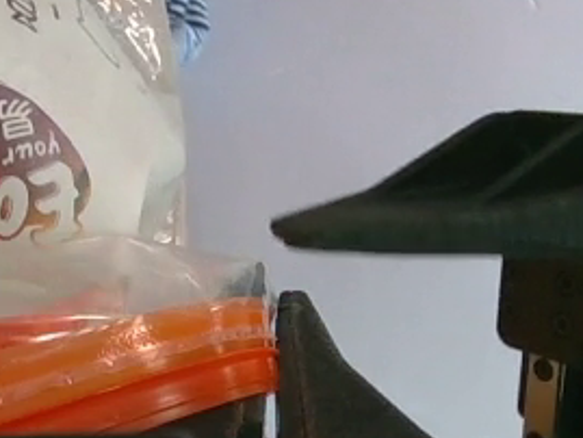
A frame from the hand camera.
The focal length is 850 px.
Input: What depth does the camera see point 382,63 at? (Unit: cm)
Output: 72.7 centimetres
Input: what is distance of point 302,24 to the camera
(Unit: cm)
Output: 72.6 centimetres
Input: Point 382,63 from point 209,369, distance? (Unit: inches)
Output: 25.5 inches
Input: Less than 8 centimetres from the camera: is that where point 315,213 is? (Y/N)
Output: N
